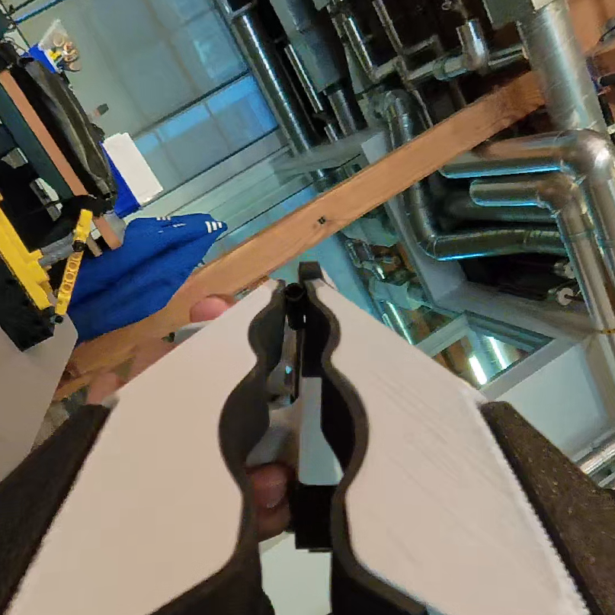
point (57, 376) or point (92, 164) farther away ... Point (92, 164)
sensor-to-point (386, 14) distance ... 4.45 m
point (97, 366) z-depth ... 2.82 m
